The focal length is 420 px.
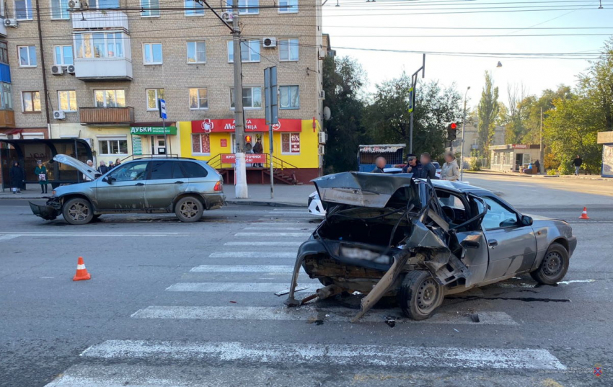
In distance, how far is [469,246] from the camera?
479 centimetres

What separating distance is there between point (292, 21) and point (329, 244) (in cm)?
2557

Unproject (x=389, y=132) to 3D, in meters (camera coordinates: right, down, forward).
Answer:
(6.82, -5.00, 34.84)

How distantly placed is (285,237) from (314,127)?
18996 millimetres

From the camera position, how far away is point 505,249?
5.24 meters

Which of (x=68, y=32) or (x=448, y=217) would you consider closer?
(x=448, y=217)

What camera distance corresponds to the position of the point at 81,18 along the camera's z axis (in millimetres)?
28156

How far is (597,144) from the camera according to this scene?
3741 centimetres

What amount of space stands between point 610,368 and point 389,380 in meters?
1.93

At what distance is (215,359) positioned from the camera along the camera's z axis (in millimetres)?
3799

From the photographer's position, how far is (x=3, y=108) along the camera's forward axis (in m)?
29.1

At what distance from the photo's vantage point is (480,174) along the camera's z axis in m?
52.2

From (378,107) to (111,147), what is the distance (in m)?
20.3

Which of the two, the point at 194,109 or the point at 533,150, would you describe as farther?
the point at 533,150

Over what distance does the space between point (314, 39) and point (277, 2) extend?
12.4ft

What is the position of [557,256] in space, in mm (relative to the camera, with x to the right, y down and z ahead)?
(3547, 896, 5957)

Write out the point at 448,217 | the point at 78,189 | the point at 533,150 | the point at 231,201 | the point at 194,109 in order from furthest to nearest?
the point at 533,150, the point at 194,109, the point at 231,201, the point at 78,189, the point at 448,217

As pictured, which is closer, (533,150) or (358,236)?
(358,236)

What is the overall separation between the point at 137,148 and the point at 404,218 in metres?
28.1

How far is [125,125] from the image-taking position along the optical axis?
28.9 meters

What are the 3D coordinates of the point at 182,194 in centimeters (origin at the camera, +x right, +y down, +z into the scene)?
(-350, 4, 1186)

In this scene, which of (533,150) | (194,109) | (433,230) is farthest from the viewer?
(533,150)

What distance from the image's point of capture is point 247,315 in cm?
487
